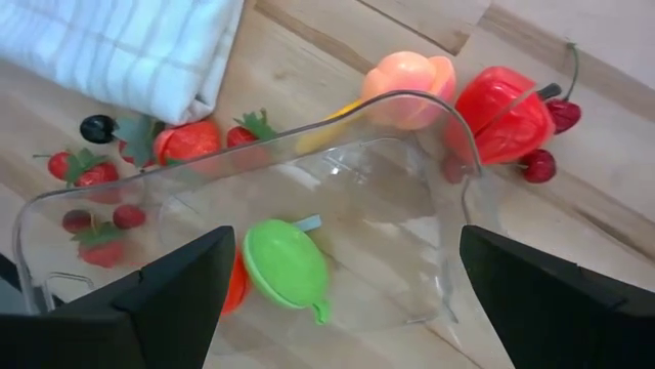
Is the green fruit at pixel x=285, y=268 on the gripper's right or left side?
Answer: left
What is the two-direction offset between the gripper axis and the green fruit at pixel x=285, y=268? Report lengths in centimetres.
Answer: 3.9 cm left, 8.0 cm down
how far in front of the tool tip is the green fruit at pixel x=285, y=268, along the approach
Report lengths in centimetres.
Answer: 9.9 cm
